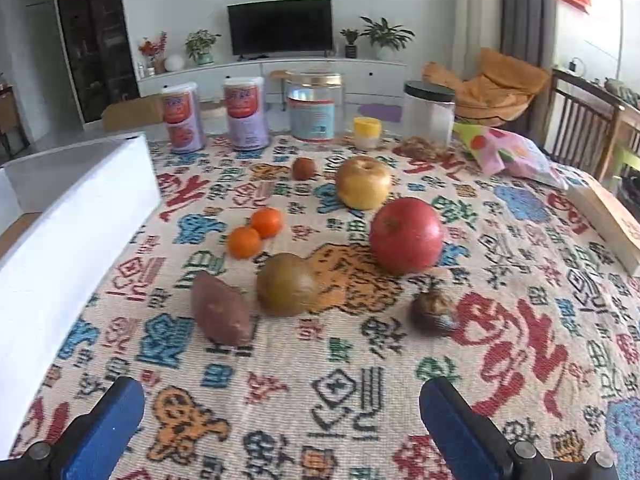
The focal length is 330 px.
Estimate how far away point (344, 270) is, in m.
0.30
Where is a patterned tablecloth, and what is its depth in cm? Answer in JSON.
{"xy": [329, 479], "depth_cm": 17.1}
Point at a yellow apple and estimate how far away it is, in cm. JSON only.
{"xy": [363, 182], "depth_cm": 33.4}
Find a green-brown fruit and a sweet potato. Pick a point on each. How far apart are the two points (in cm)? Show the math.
Green-brown fruit: pixel (288, 286), depth ~ 23.7 cm
Sweet potato: pixel (221, 310), depth ~ 22.4 cm
Offset across the image ~ 4.9 cm
Depth offset = 23.7 - 22.4 = 1.3 cm
Straight-line distance = sqrt(offset across the image**2 + depth offset**2) = sqrt(4.9**2 + 1.3**2) = 5.1 cm
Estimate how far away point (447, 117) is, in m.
0.41
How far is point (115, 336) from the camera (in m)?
0.26
